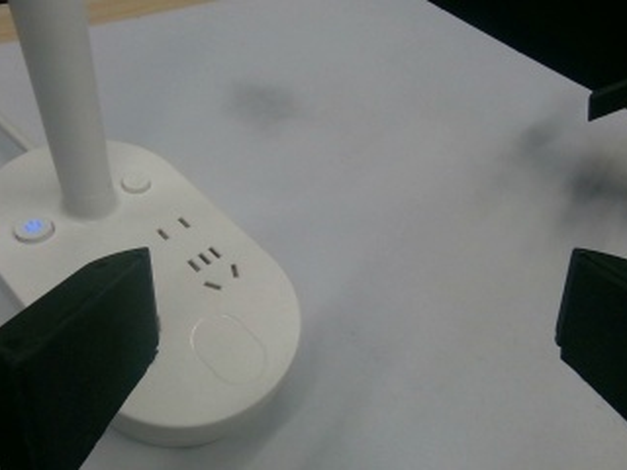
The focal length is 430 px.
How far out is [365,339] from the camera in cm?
23.5

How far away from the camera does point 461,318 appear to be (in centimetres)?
26.0

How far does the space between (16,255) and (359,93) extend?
1.018 feet

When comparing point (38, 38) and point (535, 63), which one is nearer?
point (38, 38)

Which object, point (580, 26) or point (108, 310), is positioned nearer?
point (108, 310)

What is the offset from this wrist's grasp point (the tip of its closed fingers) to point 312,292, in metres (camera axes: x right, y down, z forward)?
(-0.012, 0.027, 0.133)

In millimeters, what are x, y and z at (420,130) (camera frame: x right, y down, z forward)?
(97, -95, 384)

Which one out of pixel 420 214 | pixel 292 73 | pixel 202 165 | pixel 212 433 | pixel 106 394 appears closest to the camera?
pixel 106 394

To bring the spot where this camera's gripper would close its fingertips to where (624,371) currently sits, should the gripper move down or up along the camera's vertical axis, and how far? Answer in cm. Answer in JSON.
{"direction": "down", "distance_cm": 1.7}

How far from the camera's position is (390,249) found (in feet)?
0.93

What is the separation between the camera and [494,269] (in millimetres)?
295

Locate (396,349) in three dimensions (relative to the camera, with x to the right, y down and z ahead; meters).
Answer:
(0.046, 0.064, 0.236)

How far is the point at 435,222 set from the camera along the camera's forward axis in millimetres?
310

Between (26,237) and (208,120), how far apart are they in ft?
0.55

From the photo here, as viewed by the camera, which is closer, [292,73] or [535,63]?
[292,73]

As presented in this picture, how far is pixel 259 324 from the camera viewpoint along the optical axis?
0.19 m

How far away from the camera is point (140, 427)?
0.16 m

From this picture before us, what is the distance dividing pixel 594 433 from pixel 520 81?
1.354 ft

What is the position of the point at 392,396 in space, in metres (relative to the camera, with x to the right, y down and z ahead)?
(0.041, 0.083, 0.218)

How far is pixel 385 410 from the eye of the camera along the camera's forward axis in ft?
0.69

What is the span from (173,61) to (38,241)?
0.22 metres

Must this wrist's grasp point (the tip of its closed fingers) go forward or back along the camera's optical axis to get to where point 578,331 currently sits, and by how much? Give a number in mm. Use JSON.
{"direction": "back", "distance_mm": 32}

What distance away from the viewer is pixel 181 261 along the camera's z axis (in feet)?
0.66

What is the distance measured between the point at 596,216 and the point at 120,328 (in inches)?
16.01

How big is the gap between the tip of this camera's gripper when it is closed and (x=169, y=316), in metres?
0.11

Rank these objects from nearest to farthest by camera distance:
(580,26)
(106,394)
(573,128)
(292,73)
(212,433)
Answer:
(106,394) → (212,433) → (292,73) → (573,128) → (580,26)

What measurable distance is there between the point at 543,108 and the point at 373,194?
0.29 meters
